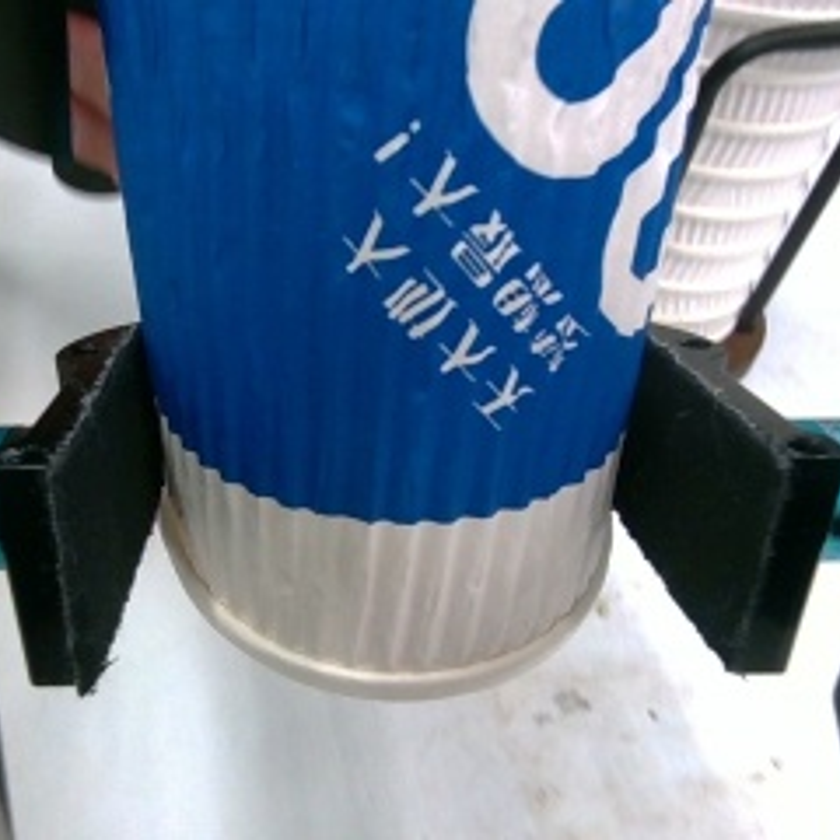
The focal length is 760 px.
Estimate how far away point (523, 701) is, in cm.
20.1
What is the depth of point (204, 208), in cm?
7.4
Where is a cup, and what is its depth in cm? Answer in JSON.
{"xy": [397, 155], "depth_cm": 6.6}
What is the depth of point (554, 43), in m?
0.063
